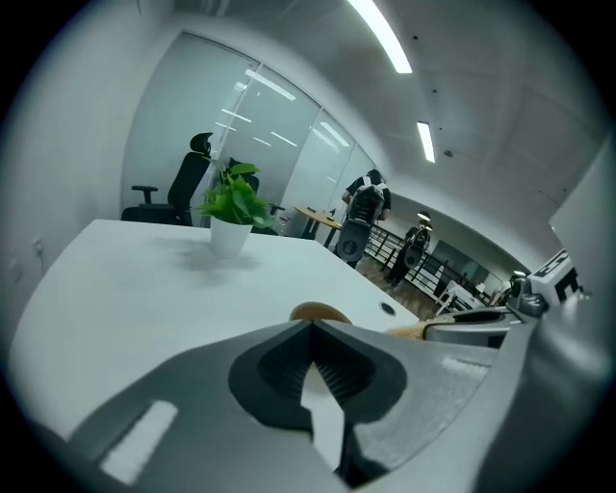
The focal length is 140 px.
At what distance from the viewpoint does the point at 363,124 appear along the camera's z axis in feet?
6.994

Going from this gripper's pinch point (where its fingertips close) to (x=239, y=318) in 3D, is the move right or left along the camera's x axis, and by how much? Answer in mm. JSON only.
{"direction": "left", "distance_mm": 121}

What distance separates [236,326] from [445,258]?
480.5 centimetres

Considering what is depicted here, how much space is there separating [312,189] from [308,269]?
7.258 feet

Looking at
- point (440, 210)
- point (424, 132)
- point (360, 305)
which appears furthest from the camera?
point (440, 210)

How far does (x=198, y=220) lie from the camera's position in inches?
62.86

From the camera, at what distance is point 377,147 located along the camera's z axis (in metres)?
2.636

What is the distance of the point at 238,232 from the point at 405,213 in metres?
4.747

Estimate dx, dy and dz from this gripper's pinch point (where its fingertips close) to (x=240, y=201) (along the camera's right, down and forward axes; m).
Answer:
(-0.137, -0.141, 0.140)

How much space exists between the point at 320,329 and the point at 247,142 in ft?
6.807

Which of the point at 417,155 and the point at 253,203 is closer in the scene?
the point at 253,203

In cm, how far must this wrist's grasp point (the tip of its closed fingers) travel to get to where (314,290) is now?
26.1

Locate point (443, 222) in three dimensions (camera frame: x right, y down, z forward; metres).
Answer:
(3.661, -0.700, 3.120)

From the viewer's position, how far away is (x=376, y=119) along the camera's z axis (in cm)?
206.8

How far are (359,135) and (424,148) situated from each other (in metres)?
1.217

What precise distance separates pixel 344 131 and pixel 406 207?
9.721ft

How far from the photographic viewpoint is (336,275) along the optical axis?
1.611 ft

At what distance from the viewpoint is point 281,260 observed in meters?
0.437

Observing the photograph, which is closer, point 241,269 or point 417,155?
point 241,269

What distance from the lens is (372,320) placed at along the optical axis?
33.8 cm

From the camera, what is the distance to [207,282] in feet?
0.788

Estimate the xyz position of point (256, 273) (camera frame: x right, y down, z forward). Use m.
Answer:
(-0.124, 0.060, 0.329)

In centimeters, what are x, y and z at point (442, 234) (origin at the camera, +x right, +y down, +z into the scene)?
(366.5, -38.6, 318.1)

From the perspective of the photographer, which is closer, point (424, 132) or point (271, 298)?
point (271, 298)

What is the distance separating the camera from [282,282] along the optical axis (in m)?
0.342

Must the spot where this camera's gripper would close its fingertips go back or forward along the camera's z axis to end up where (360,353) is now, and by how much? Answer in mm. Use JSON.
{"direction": "back", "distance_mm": 51}

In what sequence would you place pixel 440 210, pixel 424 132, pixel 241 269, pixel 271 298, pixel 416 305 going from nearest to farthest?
pixel 271 298
pixel 241 269
pixel 424 132
pixel 416 305
pixel 440 210
